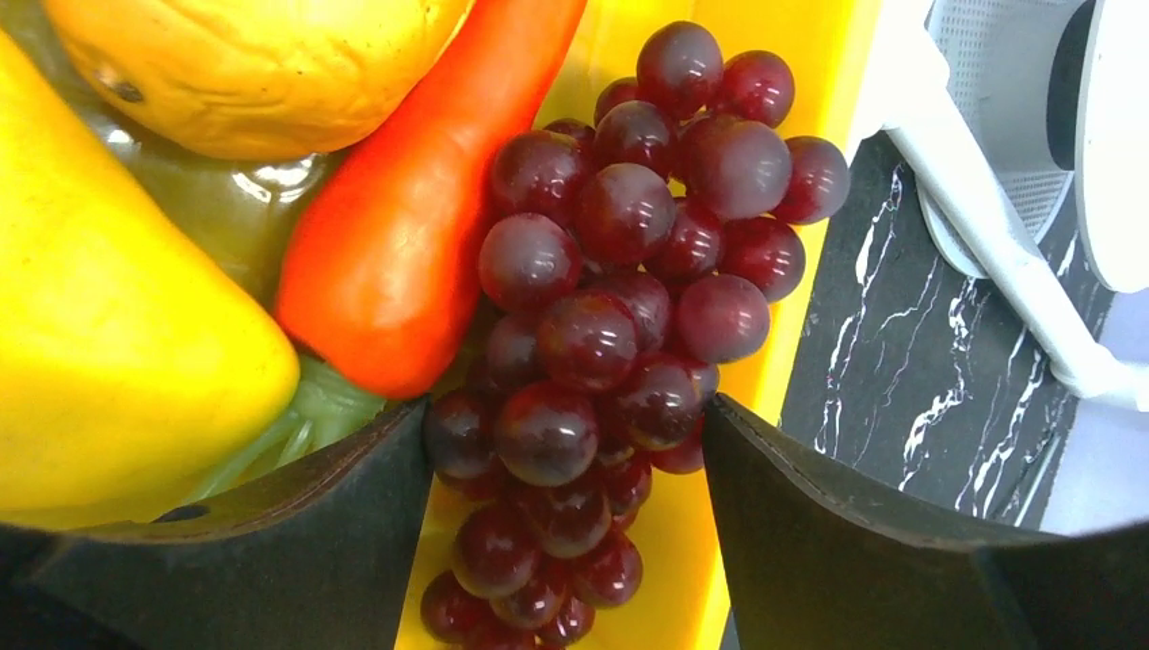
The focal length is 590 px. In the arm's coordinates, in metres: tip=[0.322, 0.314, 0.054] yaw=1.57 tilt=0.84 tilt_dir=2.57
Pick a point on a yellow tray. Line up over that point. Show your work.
Yellow tray: pixel (820, 33)
Spot straight below the gripper: (544, 400)
Error right in the picture ~ 0.069 m
Error up in the picture ~ 0.092 m
Picture right, in the arm's axes = (cos(yaw), sin(yaw)) = (cos(1.57), sin(1.57)) = (0.001, 1.000)
Picture up, in the arm's axes = (-sin(yaw), cos(yaw)) = (-1.000, 0.001)
Move = error right * picture right + error up * picture up = 0.069 * (0.001, 1.000) + 0.092 * (-1.000, 0.001) = (-0.092, 0.069) m
New position = tip + move = (0.322, 0.314) + (-0.092, 0.069) = (0.230, 0.383) m
Distance to move = sqrt((-0.092)**2 + 0.069**2) = 0.115 m
Lined up before the move (within 0.02 m)? 0.115 >= 0.02, so no
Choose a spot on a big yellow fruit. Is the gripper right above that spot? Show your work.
Big yellow fruit: pixel (264, 80)
Spot straight below the gripper: (544, 400)
Error right in the picture ~ -0.059 m
Error up in the picture ~ 0.067 m
Picture right, in the arm's axes = (cos(yaw), sin(yaw)) = (cos(1.57), sin(1.57)) = (0.001, 1.000)
Picture up, in the arm's axes = (-sin(yaw), cos(yaw)) = (-1.000, 0.001)
Move = error right * picture right + error up * picture up = -0.059 * (0.001, 1.000) + 0.067 * (-1.000, 0.001) = (-0.067, -0.059) m
New position = tip + move = (0.322, 0.314) + (-0.067, -0.059) = (0.255, 0.255) m
Distance to move = sqrt((-0.067)**2 + (-0.059)**2) = 0.089 m
Lined up (within 0.02 m)? 0.089 >= 0.02, so no
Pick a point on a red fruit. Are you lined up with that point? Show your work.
Red fruit: pixel (453, 612)
Spot straight below the gripper: (544, 400)
Error right in the picture ~ -0.023 m
Error up in the picture ~ -0.060 m
Picture right, in the arm's axes = (cos(yaw), sin(yaw)) = (cos(1.57), sin(1.57)) = (0.001, 1.000)
Picture up, in the arm's axes = (-sin(yaw), cos(yaw)) = (-1.000, 0.001)
Move = error right * picture right + error up * picture up = -0.023 * (0.001, 1.000) + (-0.060) * (-1.000, 0.001) = (0.060, -0.023) m
New position = tip + move = (0.322, 0.314) + (0.060, -0.023) = (0.382, 0.291) m
Distance to move = sqrt(0.060**2 + (-0.023)**2) = 0.064 m
Lined up (within 0.02 m)? 0.064 >= 0.02, so no
